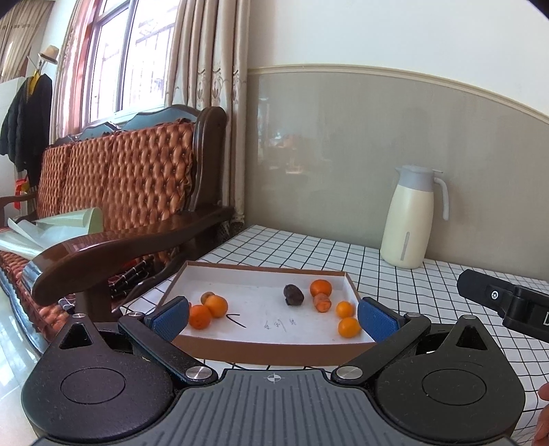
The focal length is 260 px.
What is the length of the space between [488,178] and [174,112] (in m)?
1.062

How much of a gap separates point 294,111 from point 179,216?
481mm

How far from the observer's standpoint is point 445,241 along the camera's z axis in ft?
2.216

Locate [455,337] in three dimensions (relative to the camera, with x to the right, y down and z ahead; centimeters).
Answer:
(6.3, 3.5, 6.8)

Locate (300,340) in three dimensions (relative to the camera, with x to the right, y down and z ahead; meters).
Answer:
(0.040, 0.160, 0.375)

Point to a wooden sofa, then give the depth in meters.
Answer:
(130, 212), 0.809 meters

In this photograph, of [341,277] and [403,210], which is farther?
[403,210]

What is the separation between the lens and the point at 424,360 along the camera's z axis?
60 mm

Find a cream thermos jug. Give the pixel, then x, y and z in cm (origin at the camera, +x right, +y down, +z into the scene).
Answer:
(410, 218), at (34.2, -4.9, 58.2)

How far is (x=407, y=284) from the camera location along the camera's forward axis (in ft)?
1.794

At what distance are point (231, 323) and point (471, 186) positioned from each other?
0.757 m

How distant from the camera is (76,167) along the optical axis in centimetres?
100.0

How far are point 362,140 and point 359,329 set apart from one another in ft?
1.831

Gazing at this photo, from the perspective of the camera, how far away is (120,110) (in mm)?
1162

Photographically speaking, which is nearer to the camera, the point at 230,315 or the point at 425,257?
the point at 230,315

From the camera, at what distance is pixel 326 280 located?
483mm

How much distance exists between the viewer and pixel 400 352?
6.8 centimetres

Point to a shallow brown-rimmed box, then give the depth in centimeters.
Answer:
(275, 350), 30.9 centimeters

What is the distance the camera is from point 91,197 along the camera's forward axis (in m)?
0.922

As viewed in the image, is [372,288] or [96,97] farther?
[96,97]
